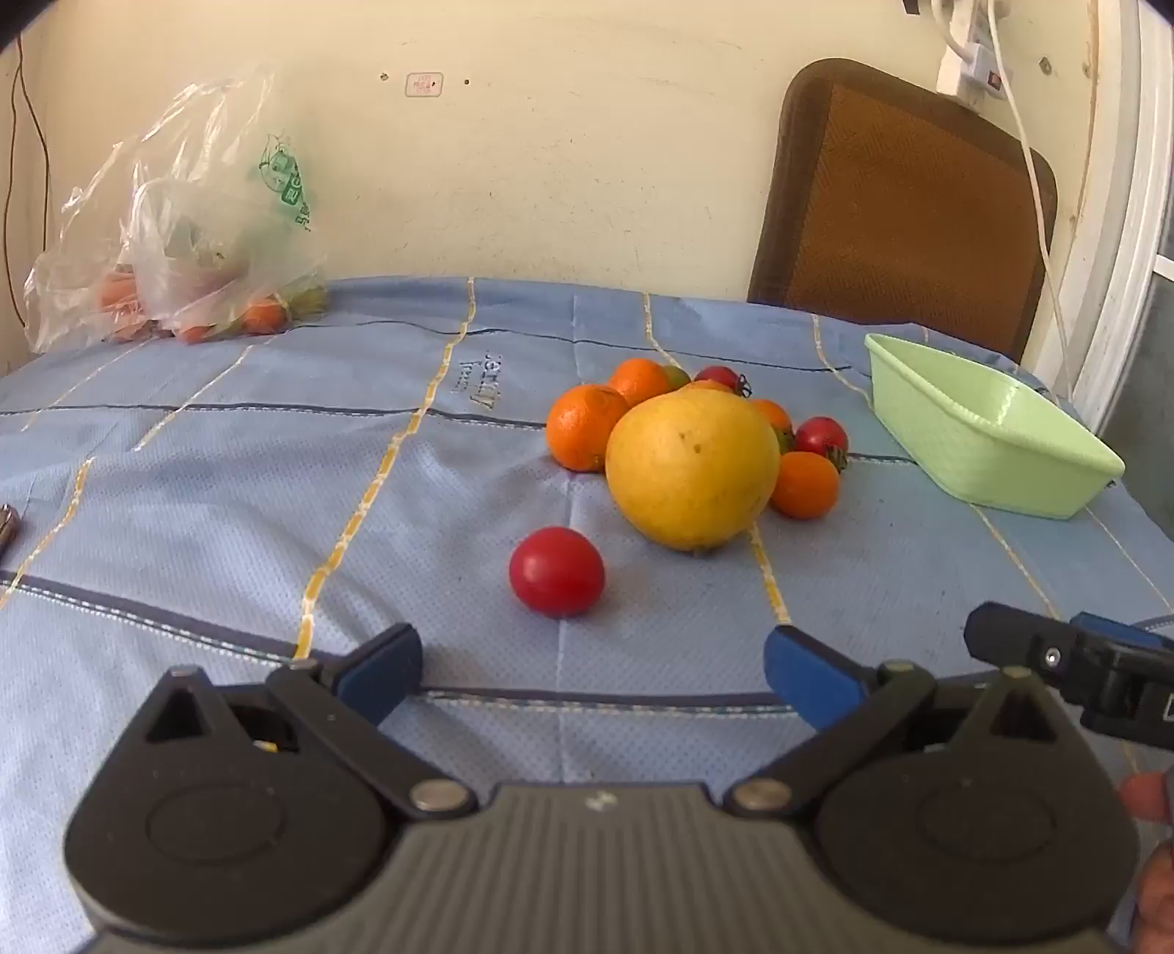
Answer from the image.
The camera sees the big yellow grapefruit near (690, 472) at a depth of 17 cm.
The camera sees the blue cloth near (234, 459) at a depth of 21 cm.
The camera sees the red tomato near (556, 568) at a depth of 16 cm.
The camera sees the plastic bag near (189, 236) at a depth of 30 cm.
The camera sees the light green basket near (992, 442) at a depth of 23 cm.
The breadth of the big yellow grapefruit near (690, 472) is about 6 cm.
